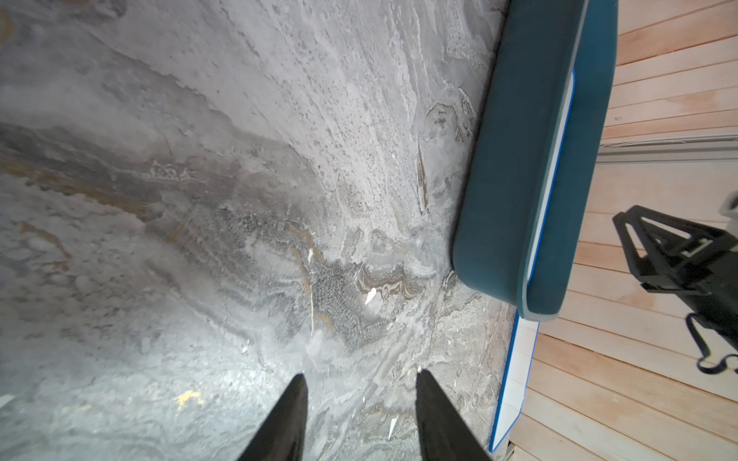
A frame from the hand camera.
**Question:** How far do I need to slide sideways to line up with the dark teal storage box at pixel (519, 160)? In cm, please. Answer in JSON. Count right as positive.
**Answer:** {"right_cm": 12.7}

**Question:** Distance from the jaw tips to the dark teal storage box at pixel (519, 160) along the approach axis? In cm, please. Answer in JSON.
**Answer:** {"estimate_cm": 14.9}

